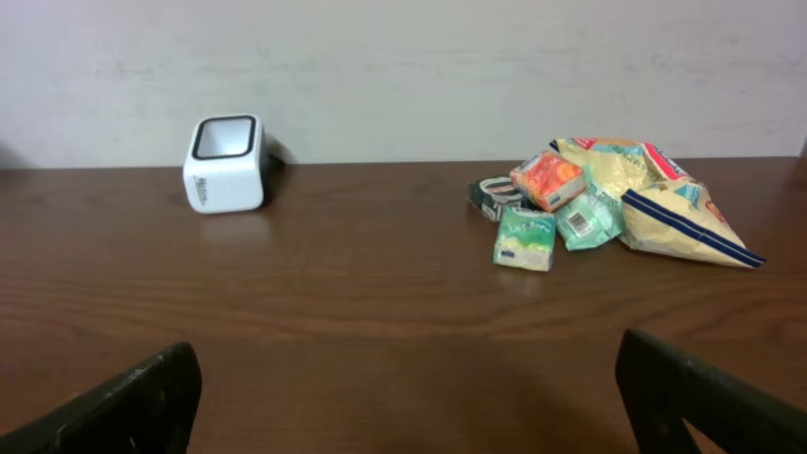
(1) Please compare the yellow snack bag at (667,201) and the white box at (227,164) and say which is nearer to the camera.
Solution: The yellow snack bag is closer to the camera.
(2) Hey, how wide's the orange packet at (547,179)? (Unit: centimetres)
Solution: I'd put it at 5.6 cm.
